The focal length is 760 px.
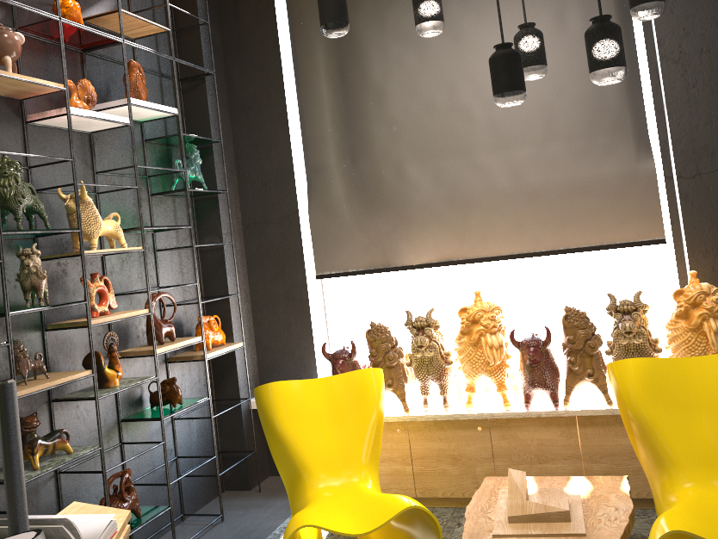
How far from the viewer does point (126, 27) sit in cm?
428

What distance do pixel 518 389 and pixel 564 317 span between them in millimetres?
662

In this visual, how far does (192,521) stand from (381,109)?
2.77m

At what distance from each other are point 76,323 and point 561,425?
2504 mm

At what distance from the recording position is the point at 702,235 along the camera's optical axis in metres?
4.17

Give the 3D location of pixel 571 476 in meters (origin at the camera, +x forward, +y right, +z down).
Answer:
(3.70, 0.99, 0.96)

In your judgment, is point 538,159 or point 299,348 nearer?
point 538,159

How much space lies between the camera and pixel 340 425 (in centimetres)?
376

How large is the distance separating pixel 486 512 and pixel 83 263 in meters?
2.12

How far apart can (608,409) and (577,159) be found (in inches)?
58.0

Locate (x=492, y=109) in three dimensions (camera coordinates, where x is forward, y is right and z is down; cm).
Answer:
(468, 83, -99)

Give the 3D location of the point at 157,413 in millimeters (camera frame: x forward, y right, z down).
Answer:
(4170, -1089, 777)

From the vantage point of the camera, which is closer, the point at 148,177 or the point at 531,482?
the point at 531,482

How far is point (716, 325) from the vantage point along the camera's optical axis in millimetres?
3733

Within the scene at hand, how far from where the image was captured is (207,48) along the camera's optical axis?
503 centimetres

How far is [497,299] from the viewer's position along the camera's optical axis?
5.04 meters

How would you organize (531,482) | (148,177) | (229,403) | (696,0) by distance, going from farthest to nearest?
(229,403) > (148,177) > (696,0) > (531,482)

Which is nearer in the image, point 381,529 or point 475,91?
point 381,529

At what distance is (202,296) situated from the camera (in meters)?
5.04

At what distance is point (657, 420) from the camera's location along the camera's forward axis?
3233mm

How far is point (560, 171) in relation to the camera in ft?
15.0

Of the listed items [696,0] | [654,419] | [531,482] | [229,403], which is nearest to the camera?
[654,419]

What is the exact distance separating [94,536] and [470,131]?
3.15 metres
